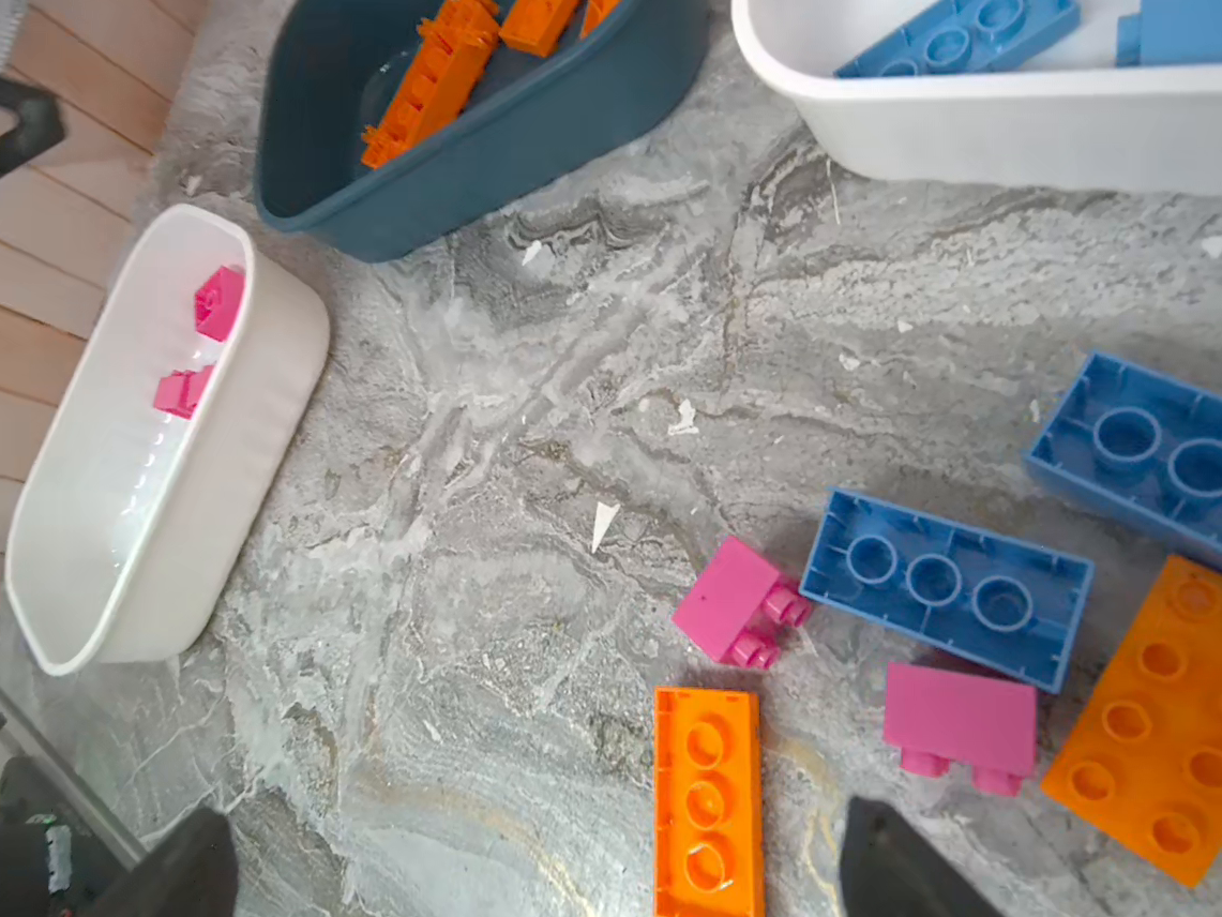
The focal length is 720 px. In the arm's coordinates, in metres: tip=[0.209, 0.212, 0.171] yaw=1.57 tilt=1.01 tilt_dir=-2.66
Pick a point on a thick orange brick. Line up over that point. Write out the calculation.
Thick orange brick: pixel (1193, 717)
Going straight down, the gripper lands at: (835, 784)
Offset right in the picture ≈ 0.085 m
Offset up in the picture ≈ 0.016 m
Picture right, in the arm's axes = (cos(yaw), sin(yaw)) = (cos(1.57), sin(1.57)) = (0.001, 1.000)
Picture up, in the arm's axes = (-sin(yaw), cos(yaw)) = (-1.000, 0.001)
Move = offset right * picture right + offset up * picture up = 0.085 * (0.001, 1.000) + 0.016 * (-1.000, 0.001) = (-0.016, 0.085) m
Goal = tip + move = (0.209, 0.212) + (-0.016, 0.085) = (0.193, 0.297) m
Length of the move = sqrt((-0.016)^2 + 0.085^2) = 0.086 m
Lined up before the move (within 0.02 m)? 0.086 >= 0.02, so no
